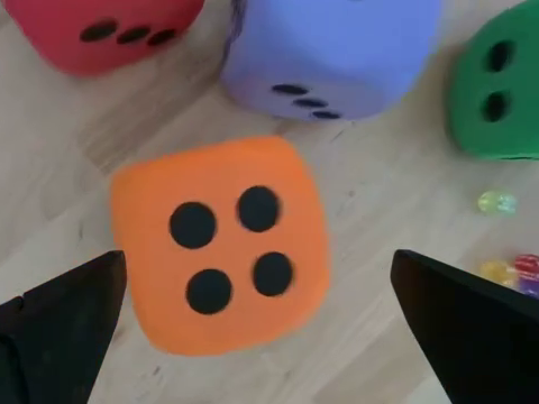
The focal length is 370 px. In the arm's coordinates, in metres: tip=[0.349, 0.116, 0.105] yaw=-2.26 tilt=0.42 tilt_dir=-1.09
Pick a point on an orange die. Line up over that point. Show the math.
Orange die: at (219, 229)
Going straight down, the gripper lands at: (239, 255)
Error right in the image ≈ -0.008 m
Error up in the image ≈ 0.010 m
Image right, in the arm's axes = (cos(yaw), sin(yaw)) = (cos(-2.26), sin(-2.26)) = (-0.636, -0.772)
Image up, in the arm's axes = (-sin(yaw), cos(yaw)) = (0.772, -0.636)
Move = error right · image right + error up · image up = -0.008 · (-0.636, -0.772) + 0.010 · (0.772, -0.636) = (0.013, 0.000) m
New position = tip + move = (0.349, 0.116) + (0.013, 0.000) = (0.362, 0.116) m
Distance to move = √(0.013² + 0.000²) = 0.013 m
Lined up before moving (within 0.02 m)? 0.013 < 0.02, so yes
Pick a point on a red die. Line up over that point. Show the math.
Red die: at (531, 265)
Going straight down, the gripper lands at: (239, 255)
Error right in the image ≈ 0.216 m
Error up in the image ≈ -0.019 m
Image right, in the arm's axes = (cos(yaw), sin(yaw)) = (cos(-2.26), sin(-2.26)) = (-0.636, -0.772)
Image up, in the arm's axes = (-sin(yaw), cos(yaw)) = (0.772, -0.636)
Move = error right · image right + error up · image up = 0.216 · (-0.636, -0.772) + (-0.019) · (0.772, -0.636) = (-0.152, -0.155) m
New position = tip + move = (0.349, 0.116) + (-0.152, -0.155) = (0.197, -0.039) m
Distance to move = √((-0.152)² + (-0.155)²) = 0.217 m
Lined up before moving (within 0.02 m)? 0.217 ≥ 0.02, so no
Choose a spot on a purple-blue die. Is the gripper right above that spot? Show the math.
Purple-blue die: at (327, 56)
Going straight down, the gripper lands at: (239, 255)
Error right in the image ≈ 0.034 m
Error up in the image ≈ 0.077 m
Image right, in the arm's axes = (cos(yaw), sin(yaw)) = (cos(-2.26), sin(-2.26)) = (-0.636, -0.772)
Image up, in the arm's axes = (-sin(yaw), cos(yaw)) = (0.772, -0.636)
Move = error right · image right + error up · image up = 0.034 · (-0.636, -0.772) + 0.077 · (0.772, -0.636) = (0.038, -0.075) m
New position = tip + move = (0.349, 0.116) + (0.038, -0.075) = (0.387, 0.041) m
Distance to move = √(0.038² + (-0.075)²) = 0.084 m
Lined up (within 0.02 m)? 0.084 ≥ 0.02, so no
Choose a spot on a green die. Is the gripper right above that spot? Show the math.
Green die: at (514, 94)
Going straight down, the gripper lands at: (239, 255)
Error right in the image ≈ 0.150 m
Error up in the image ≈ 0.077 m
Image right, in the arm's axes = (cos(yaw), sin(yaw)) = (cos(-2.26), sin(-2.26)) = (-0.636, -0.772)
Image up, in the arm's axes = (-sin(yaw), cos(yaw)) = (0.772, -0.636)
Move = error right · image right + error up · image up = 0.150 · (-0.636, -0.772) + 0.077 · (0.772, -0.636) = (-0.036, -0.165) m
New position = tip + move = (0.349, 0.116) + (-0.036, -0.165) = (0.313, -0.049) m
Distance to move = √((-0.036)² + (-0.165)²) = 0.169 m
Lined up (within 0.02 m)? 0.169 ≥ 0.02, so no
